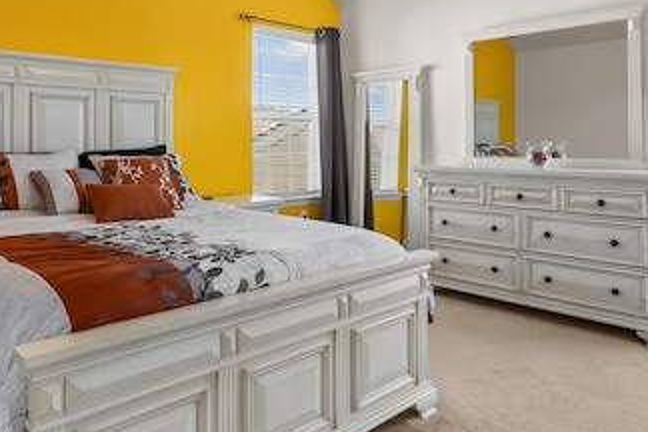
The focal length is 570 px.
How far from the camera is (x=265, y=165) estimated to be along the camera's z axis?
4.67 meters

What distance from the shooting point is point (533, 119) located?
405 centimetres

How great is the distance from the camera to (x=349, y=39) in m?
5.07

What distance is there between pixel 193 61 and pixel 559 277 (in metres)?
2.85

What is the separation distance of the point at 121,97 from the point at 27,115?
0.62 meters

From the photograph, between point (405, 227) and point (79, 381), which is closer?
point (79, 381)

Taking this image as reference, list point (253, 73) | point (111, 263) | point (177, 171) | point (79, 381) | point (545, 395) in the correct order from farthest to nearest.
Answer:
point (253, 73) → point (177, 171) → point (545, 395) → point (111, 263) → point (79, 381)

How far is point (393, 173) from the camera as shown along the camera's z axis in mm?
4869

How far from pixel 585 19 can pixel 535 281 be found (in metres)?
1.71

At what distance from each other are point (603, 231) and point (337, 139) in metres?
2.12

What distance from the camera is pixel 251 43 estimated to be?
443 cm

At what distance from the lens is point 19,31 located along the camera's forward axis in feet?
10.3

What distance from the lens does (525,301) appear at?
3841 mm

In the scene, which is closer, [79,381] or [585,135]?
[79,381]

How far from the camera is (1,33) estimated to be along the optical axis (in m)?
3.08

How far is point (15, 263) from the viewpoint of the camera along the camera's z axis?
173 cm

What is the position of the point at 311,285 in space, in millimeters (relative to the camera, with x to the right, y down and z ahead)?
(-51, 218, 1920)

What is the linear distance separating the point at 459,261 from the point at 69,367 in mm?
3182

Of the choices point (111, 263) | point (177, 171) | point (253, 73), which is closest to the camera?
point (111, 263)

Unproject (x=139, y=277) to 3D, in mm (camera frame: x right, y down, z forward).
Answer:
(-530, 168, 1602)

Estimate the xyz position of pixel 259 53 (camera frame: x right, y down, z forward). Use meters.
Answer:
(-0.54, -1.35, 4.52)

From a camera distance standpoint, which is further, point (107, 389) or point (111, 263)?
point (111, 263)

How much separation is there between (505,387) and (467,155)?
203 cm
